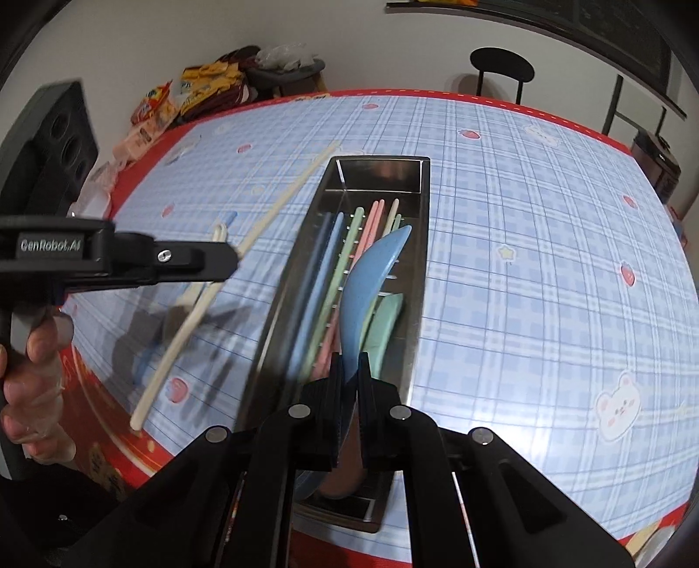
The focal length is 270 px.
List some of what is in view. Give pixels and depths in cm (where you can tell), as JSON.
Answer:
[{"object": "blue spoon", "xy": [371, 279], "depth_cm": 11.6}, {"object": "chopsticks", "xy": [321, 270], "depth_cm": 21.7}, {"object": "tray", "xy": [416, 279], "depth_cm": 16.2}, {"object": "black chair", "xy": [502, 65]}, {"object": "cream chopstick", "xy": [279, 205], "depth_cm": 28.3}, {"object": "blue checked cloth", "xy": [524, 244], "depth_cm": 20.4}]

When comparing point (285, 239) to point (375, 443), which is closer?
point (375, 443)

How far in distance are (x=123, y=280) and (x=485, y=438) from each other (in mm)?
140

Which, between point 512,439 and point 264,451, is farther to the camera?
point 512,439

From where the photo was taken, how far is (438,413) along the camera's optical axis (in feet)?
0.51

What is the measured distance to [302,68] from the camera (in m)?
0.77

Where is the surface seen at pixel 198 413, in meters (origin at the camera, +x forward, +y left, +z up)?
(0.183, 0.124, -0.102)

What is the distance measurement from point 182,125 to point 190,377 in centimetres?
89.1

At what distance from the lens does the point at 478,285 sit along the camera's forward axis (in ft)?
0.64

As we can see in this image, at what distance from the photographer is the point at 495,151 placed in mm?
274

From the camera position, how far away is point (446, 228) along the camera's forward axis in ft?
0.74

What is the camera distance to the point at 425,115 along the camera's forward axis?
1.114 ft

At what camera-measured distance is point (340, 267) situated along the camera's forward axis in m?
0.22

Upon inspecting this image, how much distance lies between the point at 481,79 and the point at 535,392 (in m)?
1.07

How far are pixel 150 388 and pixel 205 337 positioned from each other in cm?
8.8

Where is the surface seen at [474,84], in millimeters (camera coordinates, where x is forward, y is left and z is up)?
(805, -547, 890)

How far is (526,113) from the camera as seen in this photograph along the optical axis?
1.061 feet

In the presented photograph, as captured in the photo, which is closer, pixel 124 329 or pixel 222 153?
pixel 124 329
